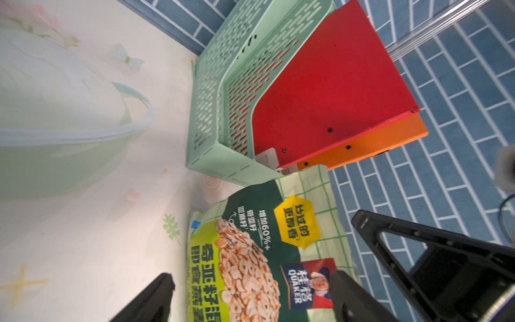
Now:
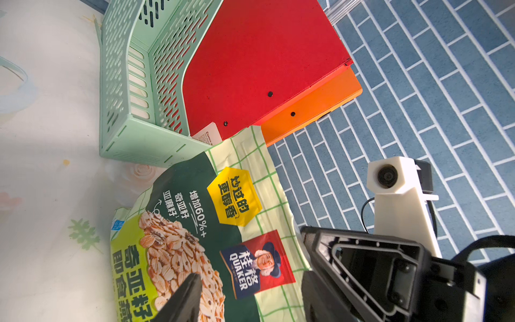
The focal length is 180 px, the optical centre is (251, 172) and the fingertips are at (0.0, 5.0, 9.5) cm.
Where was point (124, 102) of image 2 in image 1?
[212, 130]
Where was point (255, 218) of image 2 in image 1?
[314, 243]
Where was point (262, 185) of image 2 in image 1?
[323, 216]
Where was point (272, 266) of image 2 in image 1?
[326, 289]
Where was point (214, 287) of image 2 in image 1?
[271, 294]
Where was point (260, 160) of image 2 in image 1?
[323, 195]
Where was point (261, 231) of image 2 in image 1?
[319, 256]
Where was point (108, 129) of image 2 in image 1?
[194, 147]
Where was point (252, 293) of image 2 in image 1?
[305, 308]
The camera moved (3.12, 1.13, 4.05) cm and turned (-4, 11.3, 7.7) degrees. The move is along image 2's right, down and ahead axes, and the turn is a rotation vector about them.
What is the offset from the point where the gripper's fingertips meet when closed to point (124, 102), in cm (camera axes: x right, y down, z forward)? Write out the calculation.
Match in image 1: (212, 130)
Lens distortion: small
With the camera's turn undone = (212, 130) rotated by (4, -11.3, -7.7) degrees = (165, 122)
Shift in x = 165 - 124 = 41 px
Pixels from centre = 165 - 251 = -86 px
Depth = (focal length * move right - pixels from centre * move ahead) / shift = (180 * 3.12 - (-86) * 4.05) / 41 = (561.6 - (-348.3)) / 41 = 909.9 / 41 = 22.2 cm
Right of the camera: about -15.7 cm
Down from the camera: about -8.0 cm
Offset = (right, down, depth) - fingertips = (-15.7, -8.0, 22.2) - (0.0, 5.0, 9.5) = (-15.7, -13.0, 12.7) cm
Between the fingers? no
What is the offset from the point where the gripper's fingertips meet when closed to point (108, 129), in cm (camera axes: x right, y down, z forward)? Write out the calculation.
Match in image 1: (194, 147)
Lens distortion: small
With the camera's turn undone = (194, 147) rotated by (4, -11.3, -7.7) degrees = (147, 142)
Shift in x = 147 - 108 = 39 px
Pixels from centre = 147 - 251 = -104 px
Depth = (focal length * move right - pixels from centre * move ahead) / shift = (180 * 3.12 - (-104) * 4.05) / 39 = (561.6 - (-421.2)) / 39 = 982.8 / 39 = 25.2 cm
Right of the camera: about -20.1 cm
Down from the camera: about -5.7 cm
Offset = (right, down, depth) - fingertips = (-20.1, -5.7, 25.2) - (0.0, 5.0, 9.5) = (-20.1, -10.7, 15.7) cm
Between the fingers? no
